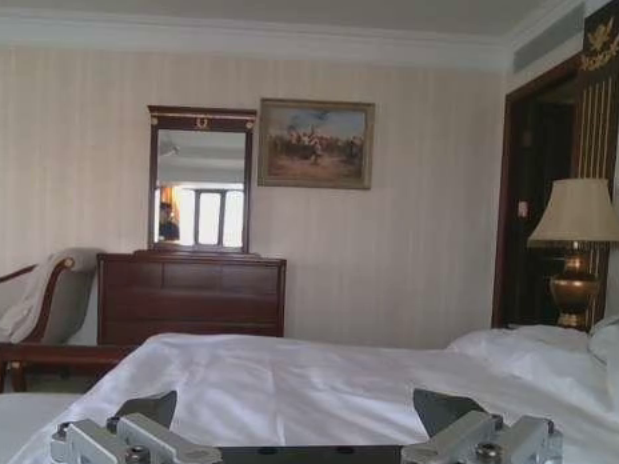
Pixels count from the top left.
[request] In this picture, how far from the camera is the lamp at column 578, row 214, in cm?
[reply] 241 cm
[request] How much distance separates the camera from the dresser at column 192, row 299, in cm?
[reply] 324 cm
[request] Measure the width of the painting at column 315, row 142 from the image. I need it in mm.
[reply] 791 mm
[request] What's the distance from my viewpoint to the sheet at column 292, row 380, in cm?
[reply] 123 cm
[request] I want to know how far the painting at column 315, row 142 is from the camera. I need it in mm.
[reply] 3688 mm
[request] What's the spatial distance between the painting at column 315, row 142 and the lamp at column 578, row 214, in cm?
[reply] 181 cm
